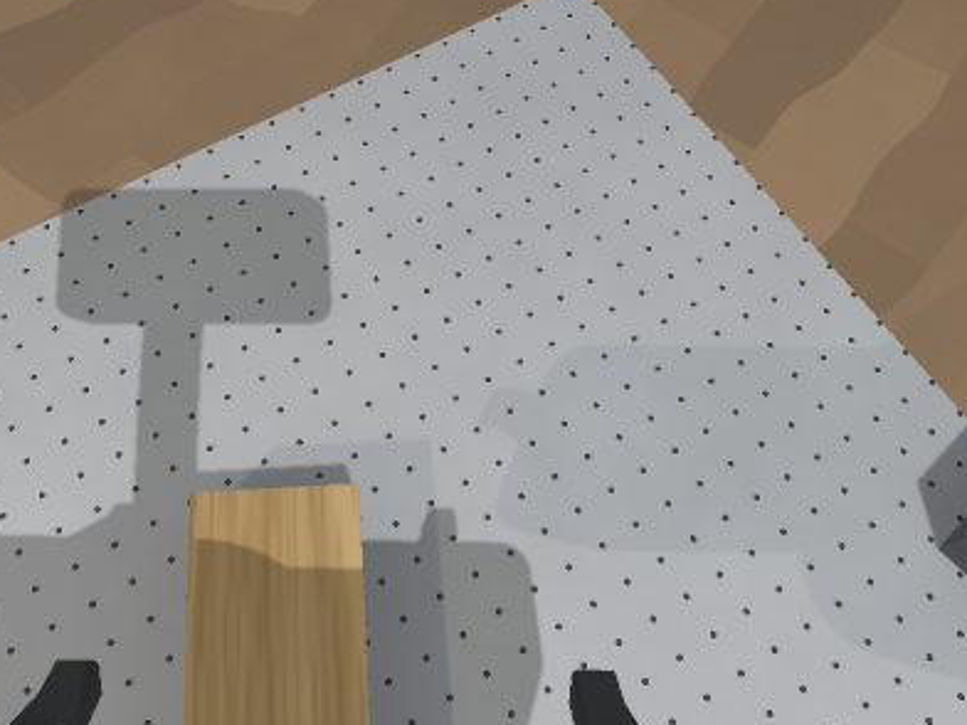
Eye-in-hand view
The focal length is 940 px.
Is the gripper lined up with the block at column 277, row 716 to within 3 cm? No
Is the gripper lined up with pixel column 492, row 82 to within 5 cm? No
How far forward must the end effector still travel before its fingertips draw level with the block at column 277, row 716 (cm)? 5.7 cm ahead.
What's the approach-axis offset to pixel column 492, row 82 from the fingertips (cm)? 22.4 cm along the approach axis.
